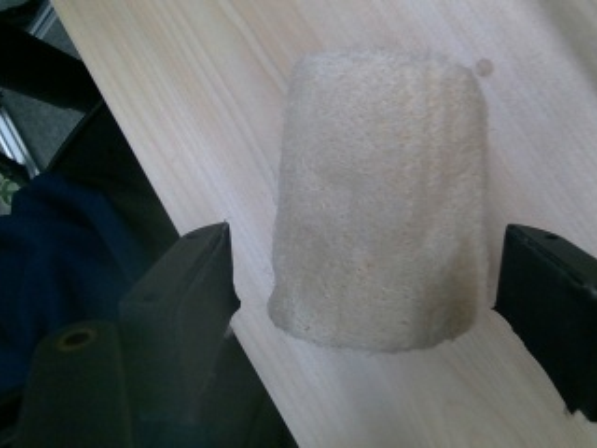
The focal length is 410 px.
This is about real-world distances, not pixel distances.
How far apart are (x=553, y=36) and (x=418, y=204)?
0.282 feet

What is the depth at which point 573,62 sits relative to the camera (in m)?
0.127

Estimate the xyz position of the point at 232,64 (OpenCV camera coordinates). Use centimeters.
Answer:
(-2.9, -7.1, 18.4)

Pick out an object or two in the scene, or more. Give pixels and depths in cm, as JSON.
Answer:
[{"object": "soft white roll", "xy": [381, 200], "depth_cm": 9.9}]

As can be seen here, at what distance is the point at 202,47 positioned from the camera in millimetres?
190

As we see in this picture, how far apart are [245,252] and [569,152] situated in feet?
0.442

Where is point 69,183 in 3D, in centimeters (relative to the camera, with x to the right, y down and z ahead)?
(-17.4, -3.1, 32.3)

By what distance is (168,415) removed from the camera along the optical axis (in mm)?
70

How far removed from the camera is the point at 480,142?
10.6 centimetres

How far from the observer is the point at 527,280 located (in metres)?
0.085

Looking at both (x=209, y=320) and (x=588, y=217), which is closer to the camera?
(x=209, y=320)

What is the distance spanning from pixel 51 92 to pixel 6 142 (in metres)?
1.078

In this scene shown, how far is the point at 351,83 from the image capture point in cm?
10.1

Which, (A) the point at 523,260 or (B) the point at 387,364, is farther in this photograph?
(B) the point at 387,364

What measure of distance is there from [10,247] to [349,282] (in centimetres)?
31.2

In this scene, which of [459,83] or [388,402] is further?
[388,402]

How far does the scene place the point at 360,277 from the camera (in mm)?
99

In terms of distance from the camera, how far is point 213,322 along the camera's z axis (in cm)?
8.5
